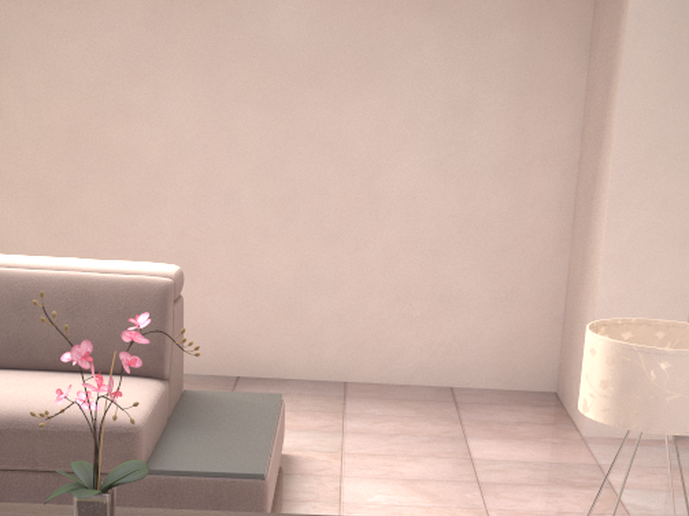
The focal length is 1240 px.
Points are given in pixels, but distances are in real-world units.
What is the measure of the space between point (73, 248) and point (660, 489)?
2872 mm

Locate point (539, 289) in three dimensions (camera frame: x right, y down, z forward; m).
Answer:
(0.91, 0.15, 5.81)

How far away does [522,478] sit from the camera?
4.52m

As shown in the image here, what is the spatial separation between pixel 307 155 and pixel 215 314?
84cm

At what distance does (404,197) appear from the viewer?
5.76 m

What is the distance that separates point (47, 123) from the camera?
5.74 m

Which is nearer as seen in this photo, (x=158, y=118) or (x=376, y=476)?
(x=376, y=476)

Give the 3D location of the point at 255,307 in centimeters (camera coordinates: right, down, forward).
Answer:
(-41, 24, 584)

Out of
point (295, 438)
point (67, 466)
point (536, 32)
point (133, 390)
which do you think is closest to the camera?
point (67, 466)

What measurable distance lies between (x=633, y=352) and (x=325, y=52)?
310 centimetres

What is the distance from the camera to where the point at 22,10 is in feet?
18.6

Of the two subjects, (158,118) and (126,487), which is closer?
(126,487)

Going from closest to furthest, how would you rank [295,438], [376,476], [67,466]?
[67,466] → [376,476] → [295,438]

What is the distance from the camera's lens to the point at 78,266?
442 cm

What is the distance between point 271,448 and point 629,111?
2.01 metres

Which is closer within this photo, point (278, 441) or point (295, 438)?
point (278, 441)

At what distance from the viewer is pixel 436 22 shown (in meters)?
5.66

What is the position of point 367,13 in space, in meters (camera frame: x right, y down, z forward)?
(0.11, -1.03, 5.66)

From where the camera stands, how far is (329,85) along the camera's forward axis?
5.70m

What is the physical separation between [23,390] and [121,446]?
42 centimetres

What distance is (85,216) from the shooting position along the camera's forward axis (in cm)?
580

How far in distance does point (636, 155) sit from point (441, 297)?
1.25 metres

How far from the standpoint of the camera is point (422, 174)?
5747mm
